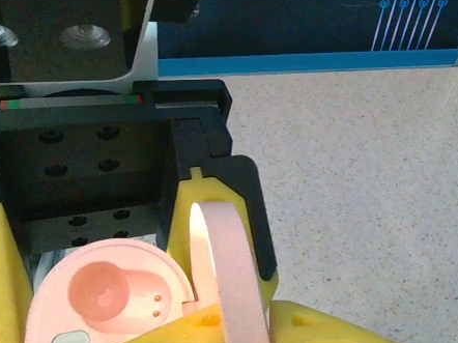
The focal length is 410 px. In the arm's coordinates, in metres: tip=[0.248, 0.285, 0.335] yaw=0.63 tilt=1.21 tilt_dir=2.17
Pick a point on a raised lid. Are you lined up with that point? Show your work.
Raised lid: at (229, 302)
Where the gripper would land, going straight down: (257, 321)
Error right in the image: about -0.006 m
Error up in the image: about -0.005 m (measured parallel to the ground, though from here the point appears above the landing spot)
Image right, in the arm's axes = (cos(yaw), sin(yaw)) = (cos(0.63), sin(0.63)) = (0.808, 0.589)
Image up, in the arm's axes = (-sin(yaw), cos(yaw)) = (-0.589, 0.808)
Move = error right * image right + error up * image up = -0.006 * (0.808, 0.589) + (-0.005) * (-0.589, 0.808) = (-0.002, -0.008) m
New position = tip + move = (0.248, 0.285) + (-0.002, -0.008) = (0.246, 0.277) m
Distance to move = sqrt((-0.002)^2 + (-0.008)^2) = 0.008 m
Lined up (within 0.02 m)? 0.008 < 0.02, so yes
